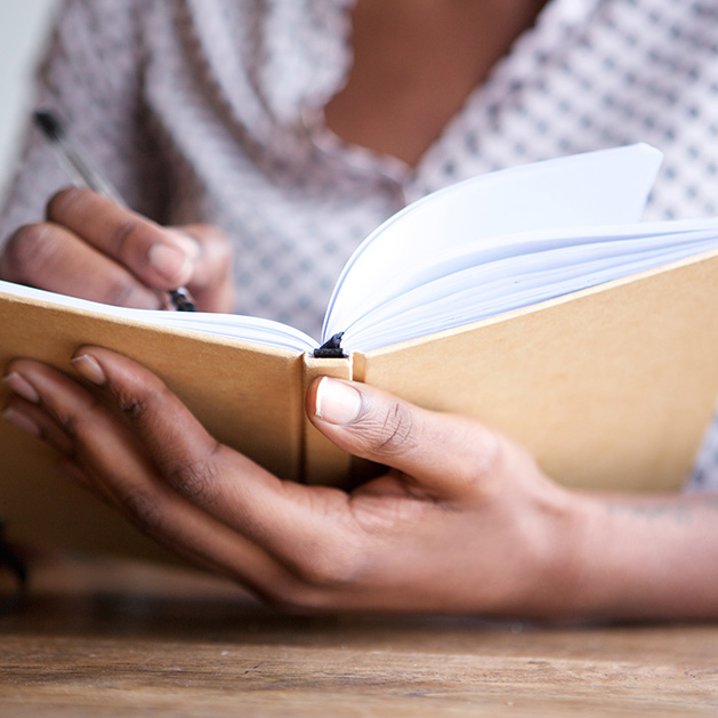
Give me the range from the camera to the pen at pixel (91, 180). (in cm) 38.1 cm
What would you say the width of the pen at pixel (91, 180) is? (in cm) 0.8 cm
